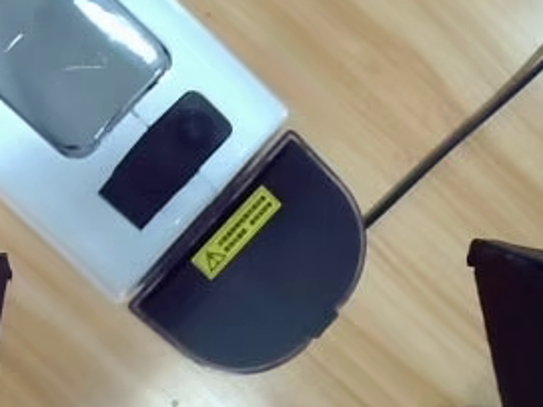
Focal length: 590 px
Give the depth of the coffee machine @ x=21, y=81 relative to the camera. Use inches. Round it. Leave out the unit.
8
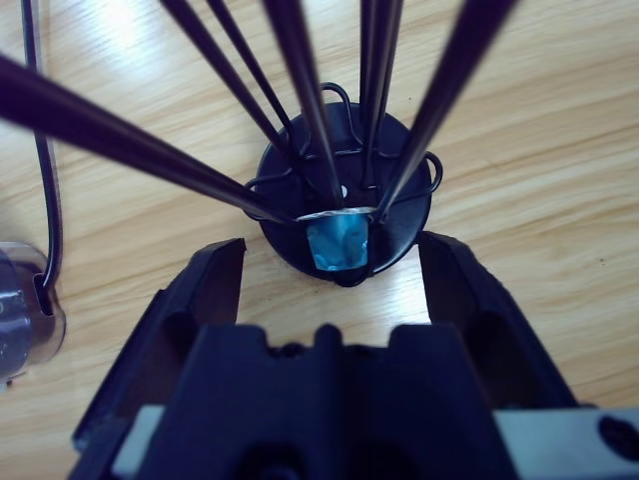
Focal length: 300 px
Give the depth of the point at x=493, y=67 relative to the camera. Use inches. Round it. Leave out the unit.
7
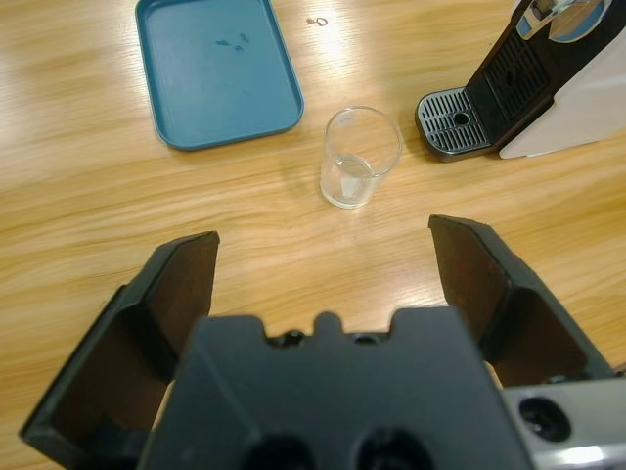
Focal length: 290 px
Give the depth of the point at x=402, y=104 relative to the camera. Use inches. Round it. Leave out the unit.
15
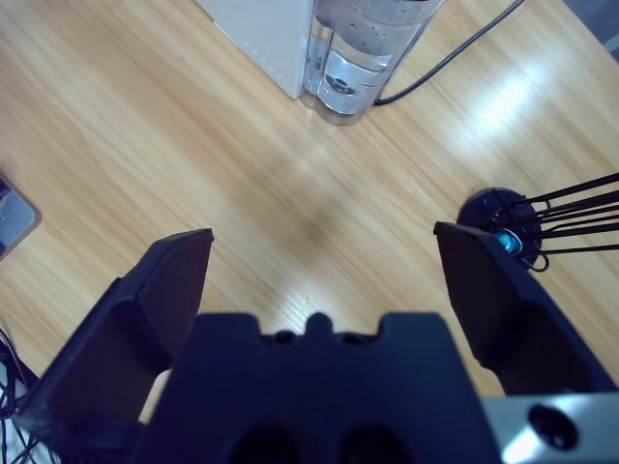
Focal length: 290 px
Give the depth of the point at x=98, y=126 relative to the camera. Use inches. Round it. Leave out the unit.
11
